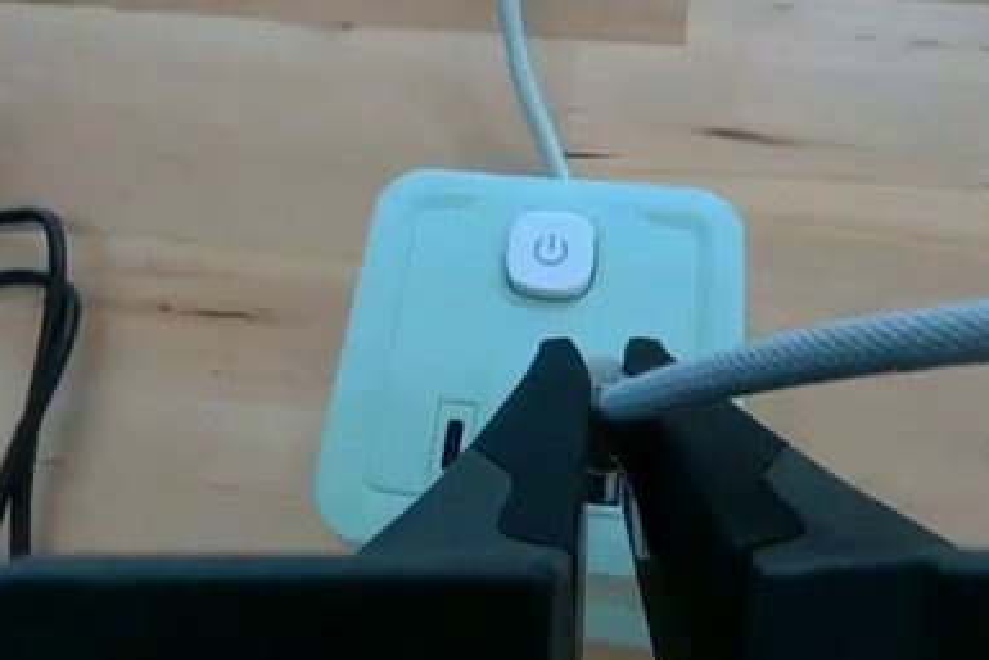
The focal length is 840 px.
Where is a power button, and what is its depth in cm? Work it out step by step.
Pixel: (553, 234)
Edges: (551, 211), (551, 299)
Apparent size = 299 − 211 = 88 px
Real size ≈ 1.6 cm
Distance from the camera = focal length × real size / apparent size = 840 × 1.6 / 88 = 15.3 cm
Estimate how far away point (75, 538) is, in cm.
21.0
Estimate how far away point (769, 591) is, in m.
0.055
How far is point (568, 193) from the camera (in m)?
0.147
